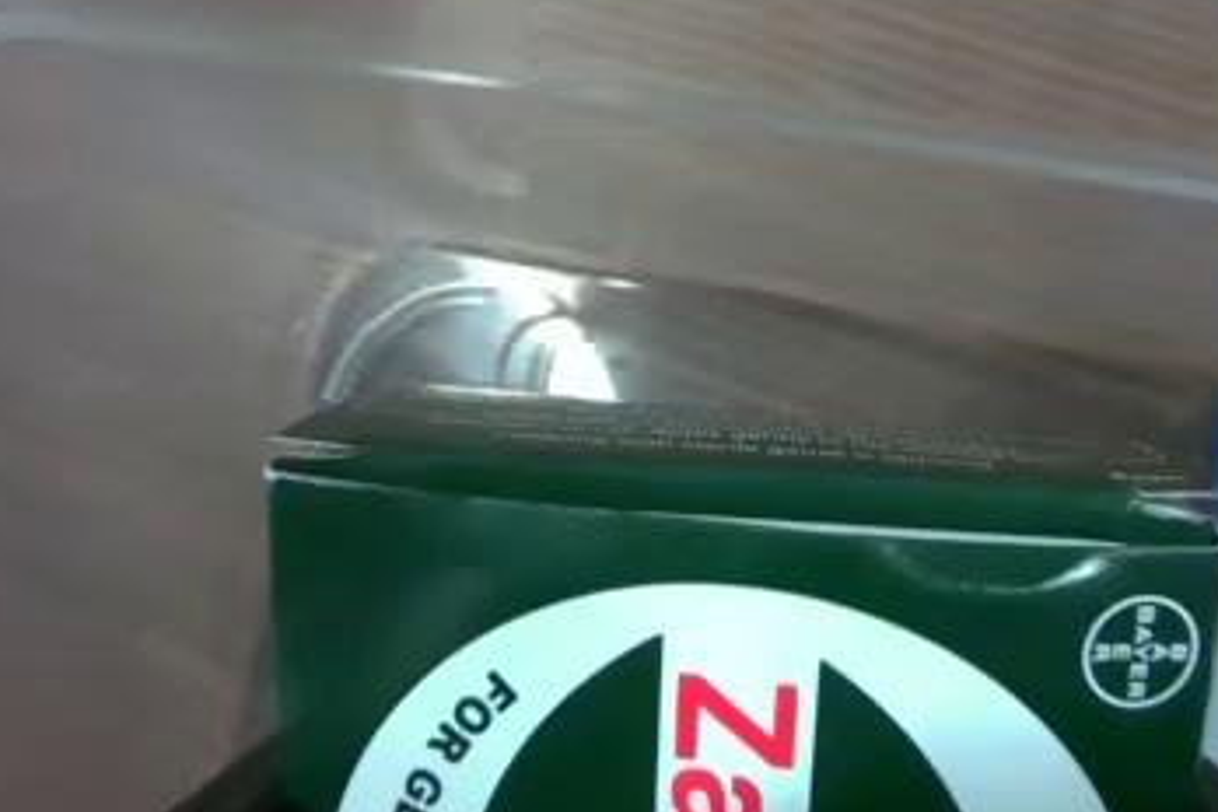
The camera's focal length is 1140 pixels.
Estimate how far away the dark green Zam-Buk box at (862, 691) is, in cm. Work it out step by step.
Physical size ≈ 5.8 cm
Endpoints: (281, 691), (1205, 691)
Size in pixels = 1205 − 281 = 924 px
Distance from the camera = focal length × physical size ÷ size in pixels = 1140 × 5.8 ÷ 924 = 7.2 cm
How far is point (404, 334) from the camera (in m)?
0.17
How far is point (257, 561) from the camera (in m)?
0.17
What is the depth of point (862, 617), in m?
0.07
